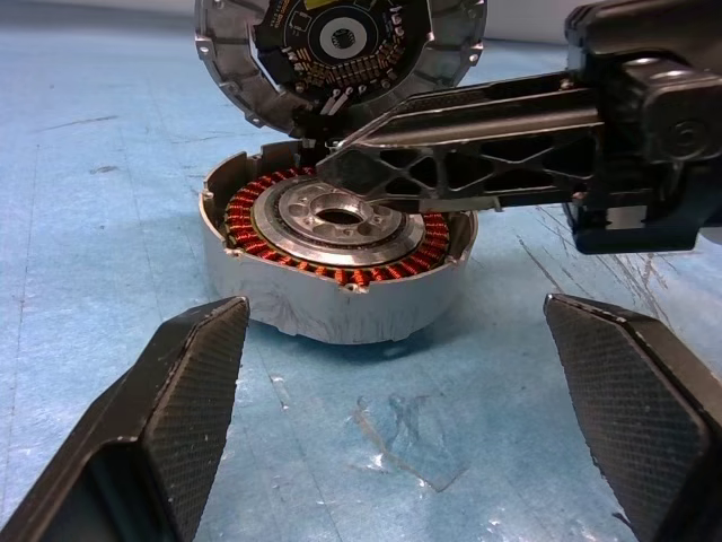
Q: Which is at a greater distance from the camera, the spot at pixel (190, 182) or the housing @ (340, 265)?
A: The spot at pixel (190, 182)
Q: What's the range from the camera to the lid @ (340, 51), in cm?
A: Approximately 15.3 cm
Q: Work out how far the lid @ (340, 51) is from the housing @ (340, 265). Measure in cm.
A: Approximately 7.6 cm
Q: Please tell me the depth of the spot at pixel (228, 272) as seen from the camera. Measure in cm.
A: Approximately 13.5 cm
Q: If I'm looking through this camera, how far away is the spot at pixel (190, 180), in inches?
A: Approximately 8.5 in
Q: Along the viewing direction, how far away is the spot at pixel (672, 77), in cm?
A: Approximately 8.5 cm
